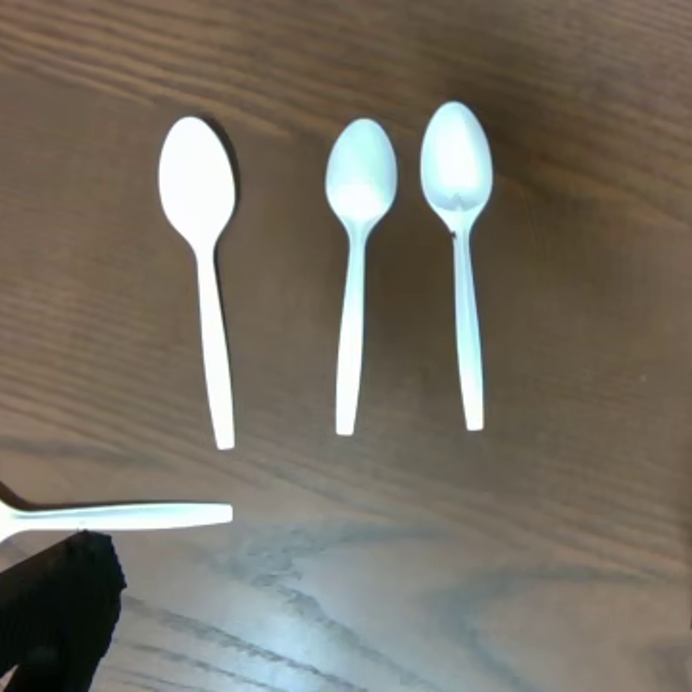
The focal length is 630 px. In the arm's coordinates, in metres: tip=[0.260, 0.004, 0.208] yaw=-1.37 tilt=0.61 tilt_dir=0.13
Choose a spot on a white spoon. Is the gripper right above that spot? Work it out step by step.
White spoon: at (364, 156)
Where the gripper would land: (380, 482)
Error right in the image ≈ -0.011 m
Error up in the image ≈ 0.169 m
Image right, in the arm's axes = (cos(yaw), sin(yaw)) = (cos(-1.37), sin(-1.37)) = (0.199, -0.980)
Image up, in the arm's axes = (-sin(yaw), cos(yaw)) = (0.980, 0.199)
Move = error right × image right + error up × image up = -0.011 × (0.199, -0.980) + 0.169 × (0.980, 0.199) = (0.163, 0.044) m
Goal = tip + move = (0.260, 0.004) + (0.163, 0.044) = (0.423, 0.048) m
Length of the move = √(0.163² + 0.044²) = 0.169 m
Lined up (within 0.02 m)? 0.169 ≥ 0.02, so no
